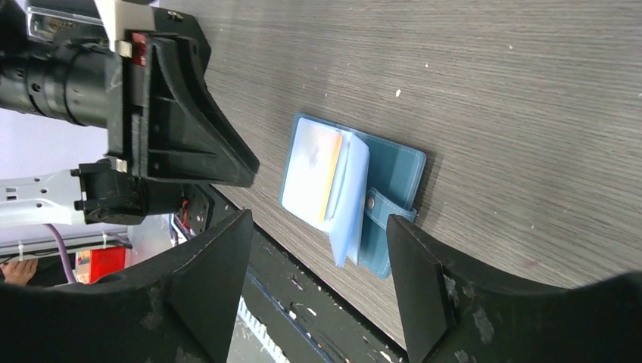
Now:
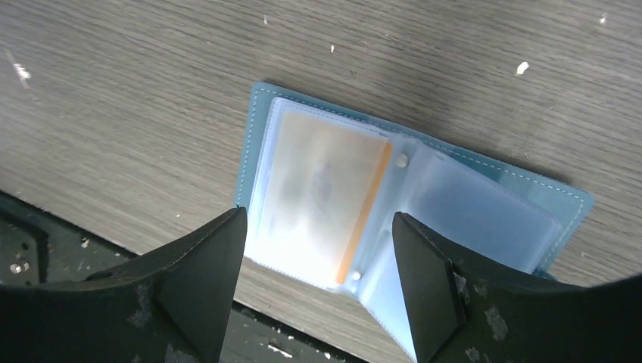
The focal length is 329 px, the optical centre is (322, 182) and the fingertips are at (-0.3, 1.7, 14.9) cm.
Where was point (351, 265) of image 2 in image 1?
[326, 210]
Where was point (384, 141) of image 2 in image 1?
[337, 134]
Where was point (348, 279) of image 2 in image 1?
[325, 220]
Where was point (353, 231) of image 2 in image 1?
[326, 186]
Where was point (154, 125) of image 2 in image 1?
[261, 139]
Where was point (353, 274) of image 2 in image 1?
[326, 216]
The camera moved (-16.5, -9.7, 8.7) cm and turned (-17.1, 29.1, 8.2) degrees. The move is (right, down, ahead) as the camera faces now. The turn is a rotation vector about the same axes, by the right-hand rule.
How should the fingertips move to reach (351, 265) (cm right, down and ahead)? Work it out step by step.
In image 1: (326, 210)
Lens distortion: small
With the camera's turn undone = (326, 210) rotated by (17.1, -29.1, -8.2) degrees = (138, 118)
Parallax in x = 138 - 351 = -213 px
Pixels from centre = 138 - 322 = -184 px
Depth = (focal length × move right - pixels from centre × move ahead) / parallax = (329 × (-16.5) - (-184) × 8.7) / (-213) = (-5428.5 - (-1600.8)) / (-213) = -3827.7 / (-213) = 18.0 cm
Right of the camera = (x - centre x) × depth / focal length = (351 - 322) × 18.0 / 329 = 1.6 cm
Down from the camera = (y - centre y) × depth / focal length = (265 - 182) × 18.0 / 329 = 4.5 cm
Offset = (right, down, depth) - fingertips = (1.6, 4.5, 18.0) - (-0.3, 1.7, 14.9) = (1.9, 2.8, 3.1) cm
Between the fingers? no
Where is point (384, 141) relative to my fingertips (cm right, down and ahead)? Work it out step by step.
In image 1: (337, 134)
Lens distortion: small
With the camera's turn undone = (337, 134) rotated by (17.1, -29.1, -8.2) degrees = (131, 22)
Parallax in x = 131 - 384 = -253 px
Pixels from centre = 131 - 322 = -191 px
Depth = (focal length × move right - pixels from centre × move ahead) / parallax = (329 × (-16.5) - (-191) × 8.7) / (-253) = (-5428.5 - (-1661.7)) / (-253) = -3766.8 / (-253) = 14.9 cm
Right of the camera = (x - centre x) × depth / focal length = (384 - 322) × 14.9 / 329 = 2.8 cm
Down from the camera = (y - centre y) × depth / focal length = (141 - 182) × 14.9 / 329 = -1.9 cm
Offset = (right, down, depth) - fingertips = (2.8, -1.9, 14.9) - (-0.3, 1.7, 14.9) = (3.1, -3.6, 0.0) cm
Between the fingers? no
